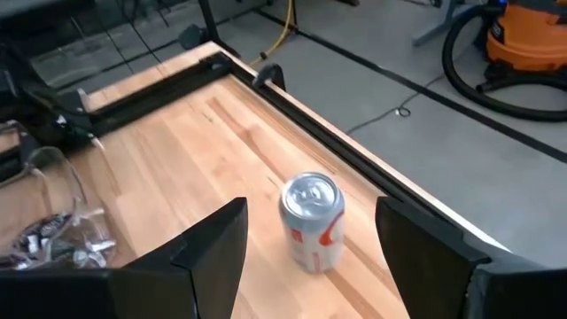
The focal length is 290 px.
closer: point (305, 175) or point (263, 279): point (305, 175)
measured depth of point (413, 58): 6.9 feet
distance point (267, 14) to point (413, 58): 5.2 feet
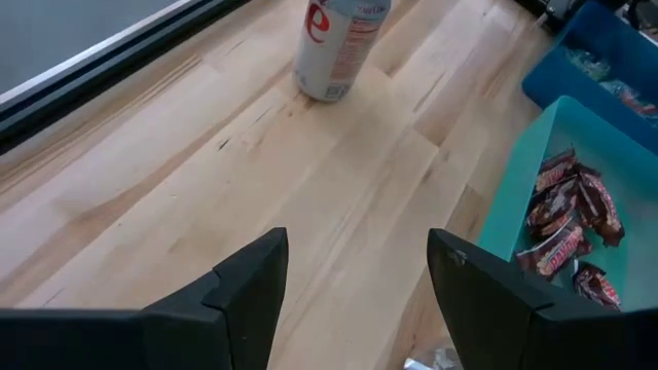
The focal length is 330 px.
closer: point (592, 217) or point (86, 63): point (86, 63)
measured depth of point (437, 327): 0.9 feet
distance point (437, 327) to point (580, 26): 1.7 feet
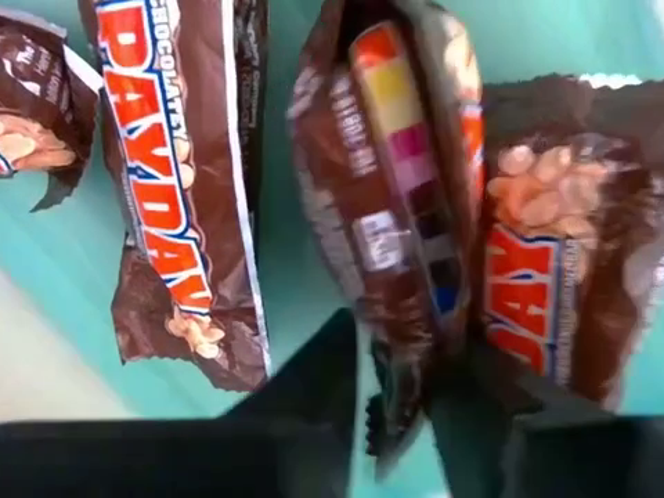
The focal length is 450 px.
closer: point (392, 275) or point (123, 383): point (392, 275)
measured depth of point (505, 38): 0.3 feet
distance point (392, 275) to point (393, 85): 0.1 feet
